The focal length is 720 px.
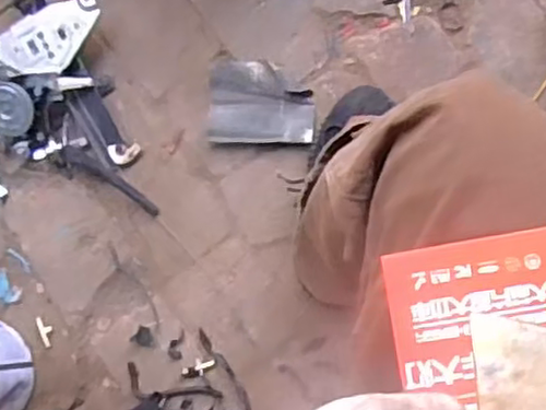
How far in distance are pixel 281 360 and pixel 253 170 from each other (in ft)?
0.790

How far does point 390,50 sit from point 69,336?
54.3cm

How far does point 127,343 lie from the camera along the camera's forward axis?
938 millimetres

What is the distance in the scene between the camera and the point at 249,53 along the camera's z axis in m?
0.941

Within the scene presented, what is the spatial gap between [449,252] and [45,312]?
0.729 m

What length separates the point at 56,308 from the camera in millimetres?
963

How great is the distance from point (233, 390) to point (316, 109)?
1.185ft

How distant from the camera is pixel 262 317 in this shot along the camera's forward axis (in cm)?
91.0

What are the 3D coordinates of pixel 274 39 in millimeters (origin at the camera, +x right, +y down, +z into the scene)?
(6, -209, 939)

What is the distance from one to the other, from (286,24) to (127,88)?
222mm

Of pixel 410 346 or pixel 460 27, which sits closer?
pixel 410 346

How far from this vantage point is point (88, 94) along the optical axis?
97.2 centimetres

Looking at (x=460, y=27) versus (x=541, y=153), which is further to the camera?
(x=460, y=27)

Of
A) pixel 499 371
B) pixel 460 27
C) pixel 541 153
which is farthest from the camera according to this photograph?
pixel 460 27

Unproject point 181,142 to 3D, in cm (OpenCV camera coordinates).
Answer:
(-11.3, -7.9, 96.1)

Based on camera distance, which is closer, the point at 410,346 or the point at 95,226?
the point at 410,346

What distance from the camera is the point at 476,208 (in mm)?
396

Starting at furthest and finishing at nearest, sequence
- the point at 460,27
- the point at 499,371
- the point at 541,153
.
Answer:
the point at 460,27
the point at 541,153
the point at 499,371

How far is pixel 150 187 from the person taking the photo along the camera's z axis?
0.960m

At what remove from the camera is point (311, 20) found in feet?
3.065

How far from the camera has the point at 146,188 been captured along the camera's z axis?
3.149ft

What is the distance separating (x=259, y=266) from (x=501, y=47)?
1.330 feet

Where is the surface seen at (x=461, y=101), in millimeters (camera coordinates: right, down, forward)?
(112, -61, 419)
